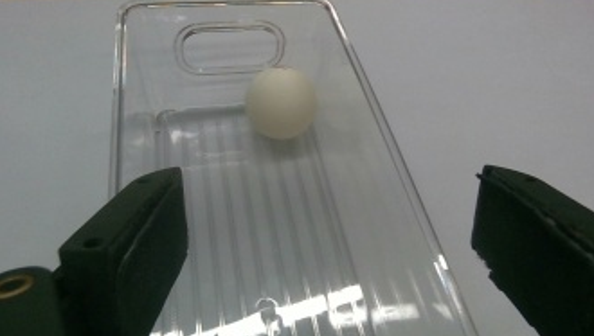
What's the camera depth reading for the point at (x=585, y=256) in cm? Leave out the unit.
6.4

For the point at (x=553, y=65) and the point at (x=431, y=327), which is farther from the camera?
point at (x=553, y=65)

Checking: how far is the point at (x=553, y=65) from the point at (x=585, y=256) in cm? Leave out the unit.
30.1

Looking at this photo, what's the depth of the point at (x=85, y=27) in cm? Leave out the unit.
26.8

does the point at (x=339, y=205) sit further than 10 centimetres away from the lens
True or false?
true

